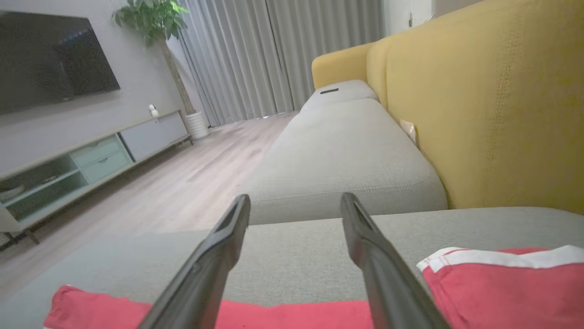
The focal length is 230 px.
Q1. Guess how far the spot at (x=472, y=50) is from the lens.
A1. The camera is 16 in from the spot at (x=472, y=50).

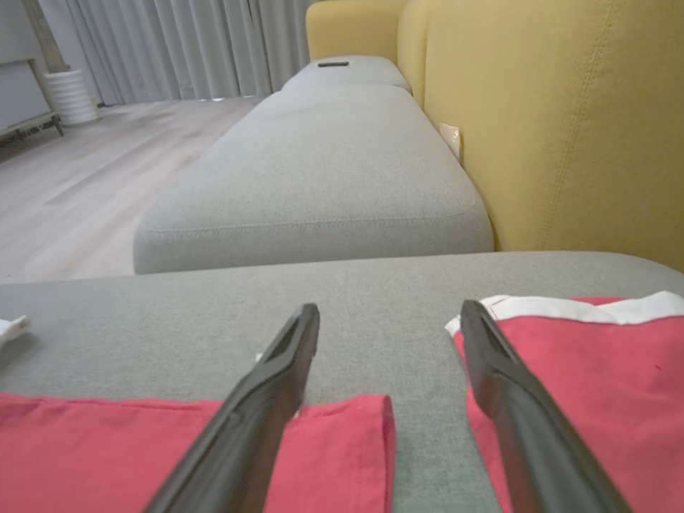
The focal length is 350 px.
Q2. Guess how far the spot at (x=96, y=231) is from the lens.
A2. The camera is 52 in from the spot at (x=96, y=231).

